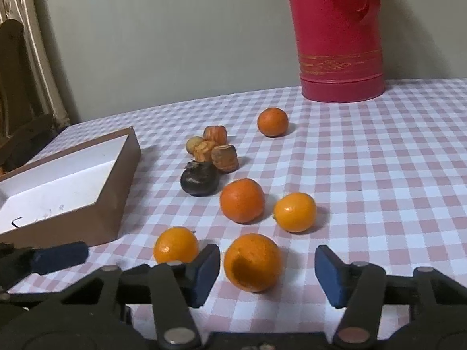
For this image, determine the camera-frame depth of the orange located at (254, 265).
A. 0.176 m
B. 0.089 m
A.

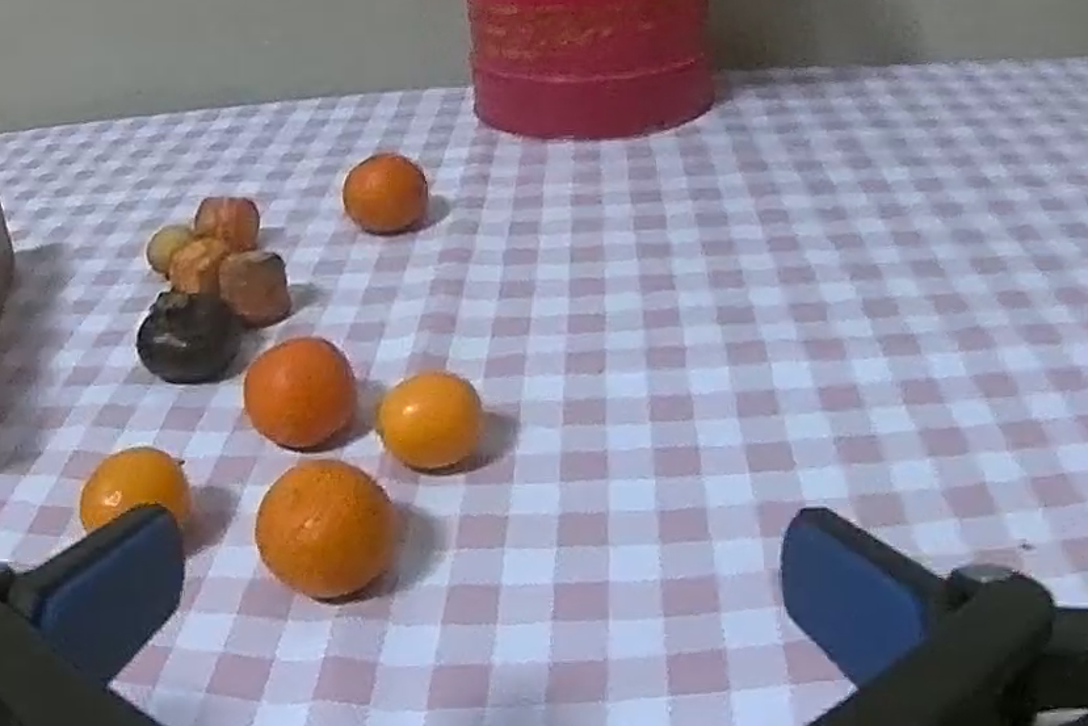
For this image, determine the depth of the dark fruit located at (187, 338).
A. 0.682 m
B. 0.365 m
B.

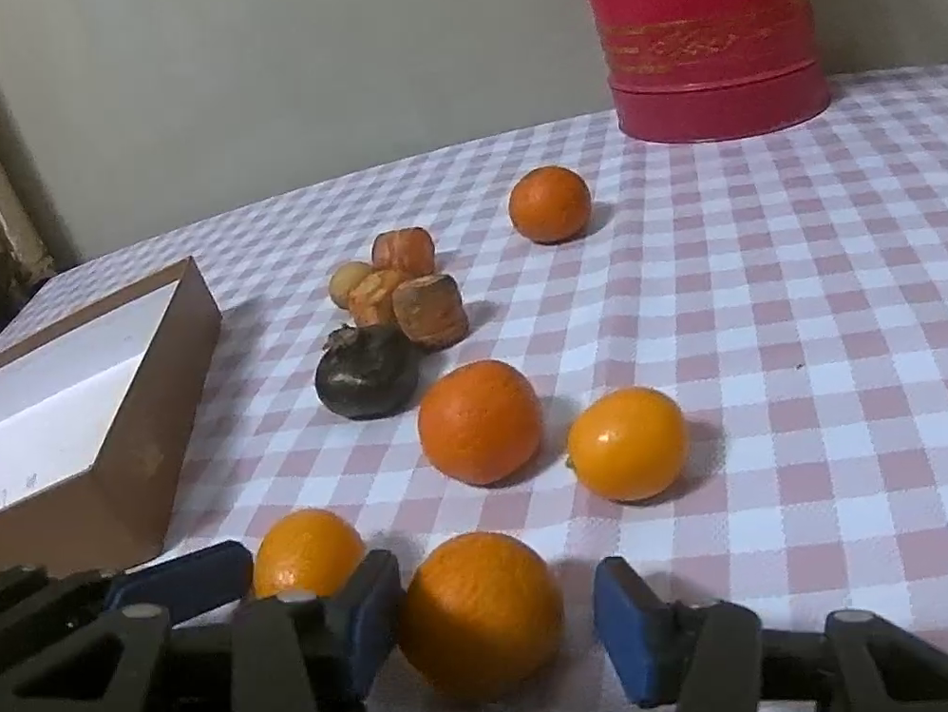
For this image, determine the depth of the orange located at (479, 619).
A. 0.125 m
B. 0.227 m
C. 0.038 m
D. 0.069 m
A.

